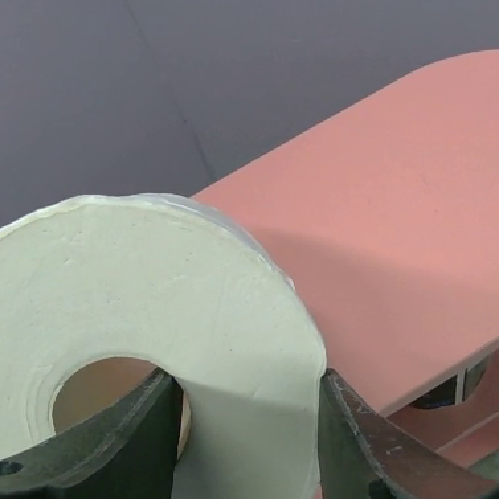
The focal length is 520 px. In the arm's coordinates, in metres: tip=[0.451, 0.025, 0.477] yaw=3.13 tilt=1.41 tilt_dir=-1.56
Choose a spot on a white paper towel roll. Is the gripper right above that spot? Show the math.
White paper towel roll: pixel (102, 351)
Spot straight below the gripper: (251, 375)
Error right in the image ≈ -0.031 m
Error up in the image ≈ -0.003 m
Image right, in the arm's axes = (cos(yaw), sin(yaw)) = (cos(3.13), sin(3.13)) = (-1.000, 0.012)
Image up, in the arm's axes = (-sin(yaw), cos(yaw)) = (-0.012, -1.000)
Move = error right × image right + error up × image up = -0.031 × (-1.000, 0.012) + (-0.003) × (-0.012, -1.000) = (0.031, 0.003) m
Goal = tip + move = (0.451, 0.025) + (0.031, 0.003) = (0.482, 0.028) m
Distance to move = √(0.031² + 0.003²) = 0.031 m
Lined up (within 0.02 m)? 0.031 ≥ 0.02, so no
